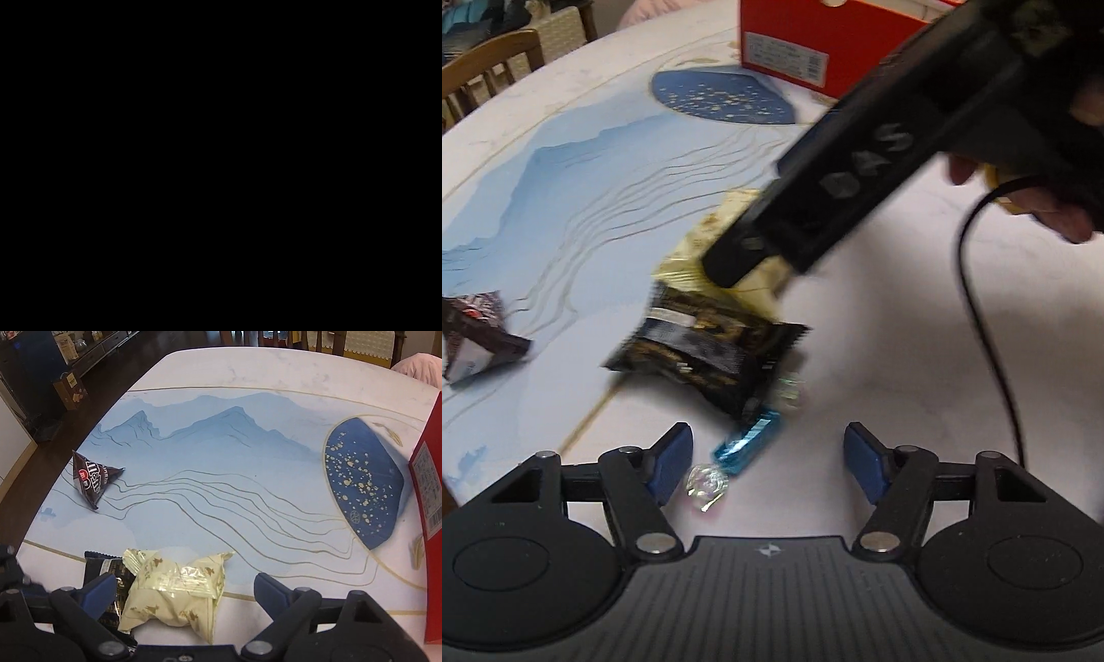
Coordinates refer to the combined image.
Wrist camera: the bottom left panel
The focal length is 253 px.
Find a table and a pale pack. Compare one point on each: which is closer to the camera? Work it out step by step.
Table: at (225, 368), depth: about 36.6 cm
Pale pack: at (175, 591), depth: about 14.7 cm
Depths: 14.7 < 36.6
Closer to the camera: pale pack
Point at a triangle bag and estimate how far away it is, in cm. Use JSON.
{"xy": [93, 480], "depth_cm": 23.7}
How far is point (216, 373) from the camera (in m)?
0.36
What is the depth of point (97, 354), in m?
2.10
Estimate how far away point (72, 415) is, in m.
1.86
